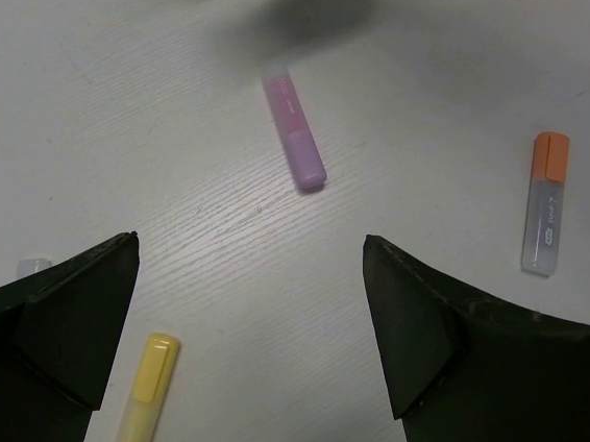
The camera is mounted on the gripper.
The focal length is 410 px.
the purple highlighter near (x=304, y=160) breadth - 2.5 cm
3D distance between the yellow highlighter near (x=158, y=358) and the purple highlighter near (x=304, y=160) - 18.2 cm
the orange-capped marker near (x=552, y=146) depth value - 32.6 cm
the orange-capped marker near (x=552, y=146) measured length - 11.5 cm
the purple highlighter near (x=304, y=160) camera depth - 32.4 cm
